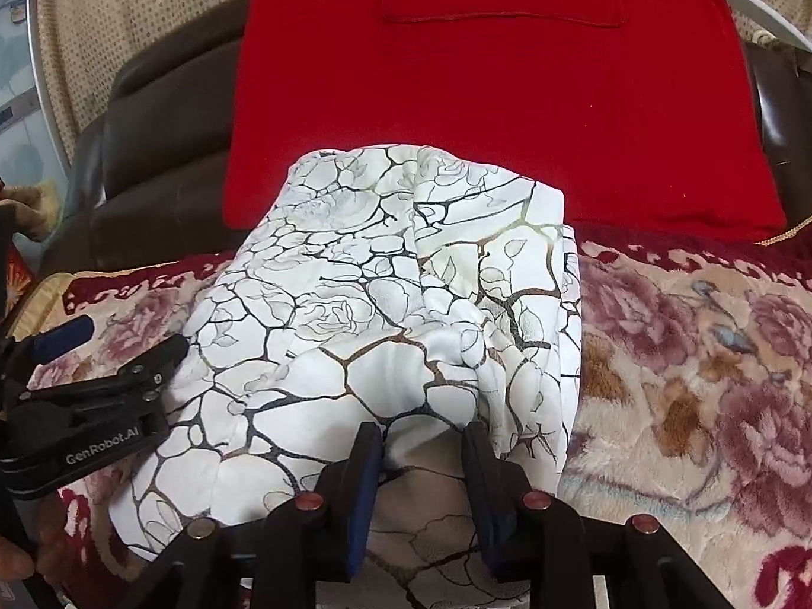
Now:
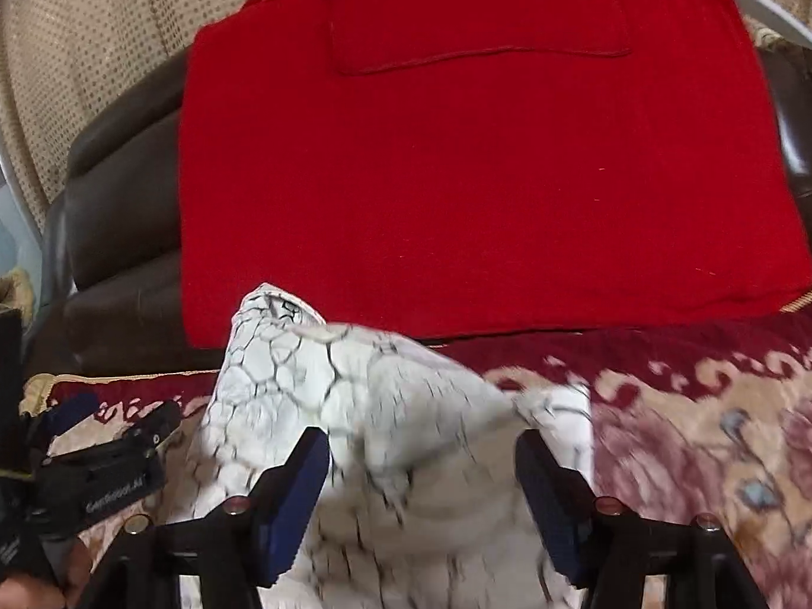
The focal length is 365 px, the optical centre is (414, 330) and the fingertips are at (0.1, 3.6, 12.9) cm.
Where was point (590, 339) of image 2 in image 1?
[576, 224]
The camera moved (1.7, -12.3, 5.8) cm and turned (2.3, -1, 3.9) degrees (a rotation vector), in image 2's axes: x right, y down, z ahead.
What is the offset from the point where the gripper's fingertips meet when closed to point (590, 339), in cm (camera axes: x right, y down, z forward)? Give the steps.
Same point in image 1: (576, 224)
Lens distortion: too large to triangulate
Estimated depth ≈ 31.3 cm
Right of the camera ≈ 16.5 cm
Down from the camera ≈ 0.9 cm
From the fingertips = (right, down, depth) - fingertips = (16.5, 0.9, 31.3) - (0.1, 3.6, 12.9) = (16.4, -2.7, 18.4) cm
Is that point where the fingertips would close? no
